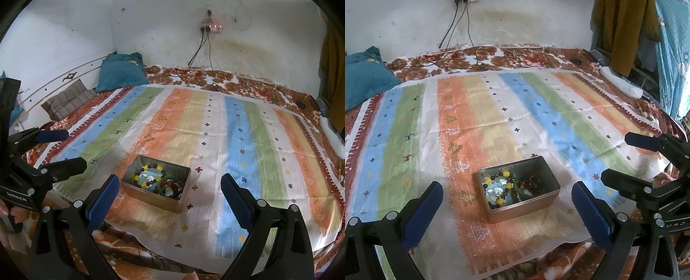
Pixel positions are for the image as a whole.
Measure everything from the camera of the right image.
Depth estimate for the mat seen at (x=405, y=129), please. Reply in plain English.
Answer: The range from the camera to the mat seen at (x=405, y=129) is 42cm.
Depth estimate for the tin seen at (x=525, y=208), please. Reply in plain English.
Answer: The range from the camera to the tin seen at (x=525, y=208) is 27cm.
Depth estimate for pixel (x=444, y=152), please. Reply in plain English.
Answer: The range from the camera to pixel (x=444, y=152) is 38cm.
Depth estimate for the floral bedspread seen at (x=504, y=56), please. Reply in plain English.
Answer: The range from the camera to the floral bedspread seen at (x=504, y=56) is 94cm.
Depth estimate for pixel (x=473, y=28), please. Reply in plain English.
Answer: The range from the camera to pixel (x=473, y=28) is 86cm.
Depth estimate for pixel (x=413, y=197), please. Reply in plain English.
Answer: The range from the camera to pixel (x=413, y=197) is 27cm.
